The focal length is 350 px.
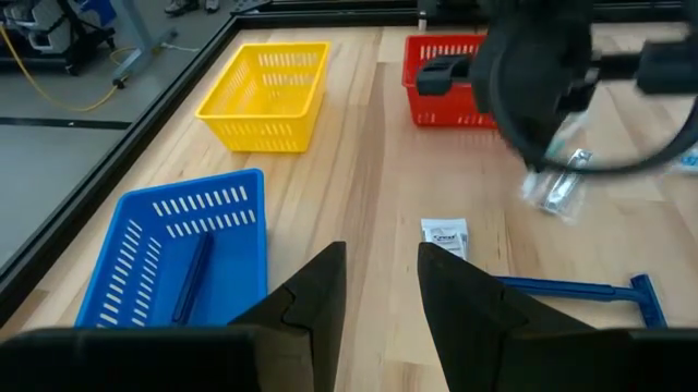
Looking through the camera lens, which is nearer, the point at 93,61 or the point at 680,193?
the point at 680,193

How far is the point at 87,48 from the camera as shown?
2.481m

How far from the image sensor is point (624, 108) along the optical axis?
15.16 inches

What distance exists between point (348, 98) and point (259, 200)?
228 millimetres

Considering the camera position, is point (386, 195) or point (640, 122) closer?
point (386, 195)

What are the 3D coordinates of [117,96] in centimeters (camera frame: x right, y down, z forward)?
(-145.7, -64.0, 217.0)

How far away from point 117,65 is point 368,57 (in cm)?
265.1

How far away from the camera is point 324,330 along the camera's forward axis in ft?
0.235

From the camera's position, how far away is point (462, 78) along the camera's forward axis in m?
0.274

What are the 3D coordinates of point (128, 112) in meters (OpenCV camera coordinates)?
(-1.300, -0.504, 2.034)

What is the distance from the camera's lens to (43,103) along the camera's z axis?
217.3 centimetres

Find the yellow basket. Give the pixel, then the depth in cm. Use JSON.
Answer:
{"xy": [273, 49], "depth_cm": 43.2}

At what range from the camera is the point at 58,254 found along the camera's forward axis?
306mm

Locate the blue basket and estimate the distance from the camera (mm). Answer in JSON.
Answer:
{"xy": [164, 201], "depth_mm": 280}

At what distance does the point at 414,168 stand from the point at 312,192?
103 mm

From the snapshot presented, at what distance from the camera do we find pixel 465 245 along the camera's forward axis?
275 mm

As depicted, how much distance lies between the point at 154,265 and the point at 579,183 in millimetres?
374

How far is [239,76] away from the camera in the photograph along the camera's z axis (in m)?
0.417

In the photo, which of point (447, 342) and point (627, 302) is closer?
point (447, 342)
